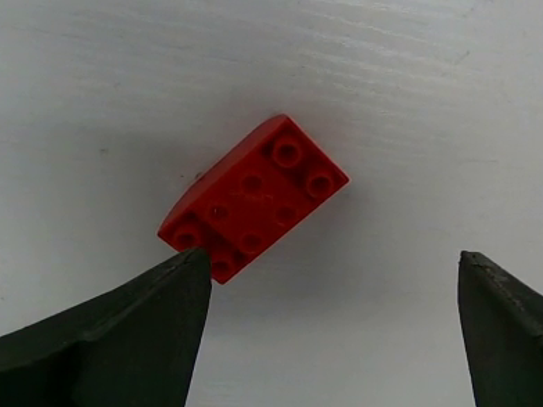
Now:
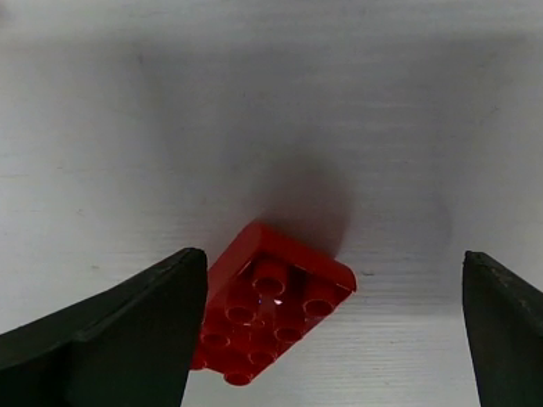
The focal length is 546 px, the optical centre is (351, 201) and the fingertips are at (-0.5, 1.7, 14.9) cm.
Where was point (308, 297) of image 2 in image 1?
[313, 174]
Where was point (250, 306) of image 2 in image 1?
[262, 176]
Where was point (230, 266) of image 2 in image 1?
[249, 146]
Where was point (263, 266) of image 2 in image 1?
[285, 138]
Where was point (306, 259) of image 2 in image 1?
[318, 144]
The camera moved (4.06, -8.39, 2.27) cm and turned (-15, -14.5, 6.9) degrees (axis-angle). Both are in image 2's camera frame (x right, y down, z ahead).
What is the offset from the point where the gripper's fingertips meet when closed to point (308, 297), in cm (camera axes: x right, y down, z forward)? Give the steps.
Match in image 1: (313, 174)
Lens distortion: small
With the camera's turn undone = (313, 174) rotated by (15, 14.5, -6.9) degrees = (442, 20)
Parallax in y = 20 − 297 = -277 px
Pixels from centre = 20 − 201 = -181 px
Depth = (focal length × move down − pixels from centre × move ahead) / parallax = (546 × (-8.39) − (-181) × 2.27) / (-277) = (-4580.94 − (-410.87)) / (-277) = -4170.07 / (-277) = 15.1 cm
Right of the camera = (x − centre x) × depth / focal length = (308 − 351) × 15.1 / 546 = -1.2 cm
Down from the camera = (y − centre y) × depth / focal length = (297 − 201) × 15.1 / 546 = 2.7 cm
Offset = (right, down, depth) − fingertips = (-1.2, 2.7, 15.1) − (-0.5, 1.7, 14.9) = (-0.7, 1.0, 0.2) cm
If I closed now, would that point be between the fingertips? yes
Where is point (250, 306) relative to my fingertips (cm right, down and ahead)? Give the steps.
Match in image 1: (262, 176)
Lens distortion: small
With the camera's turn undone = (262, 176) rotated by (15, 14.5, -6.9) degrees = (389, 31)
Parallax in y = 31 − 306 = -275 px
Pixels from centre = 31 − 201 = -170 px
Depth = (focal length × move down − pixels from centre × move ahead) / parallax = (546 × (-8.39) − (-170) × 2.27) / (-275) = (-4580.94 − (-385.9)) / (-275) = -4195.04 / (-275) = 15.3 cm
Right of the camera = (x − centre x) × depth / focal length = (250 − 351) × 15.3 / 546 = -2.8 cm
Down from the camera = (y − centre y) × depth / focal length = (306 − 201) × 15.3 / 546 = 2.9 cm
Offset = (right, down, depth) − fingertips = (-2.8, 2.9, 15.3) − (-0.5, 1.7, 14.9) = (-2.3, 1.2, 0.4) cm
If I closed now, would that point be between the fingertips? maybe
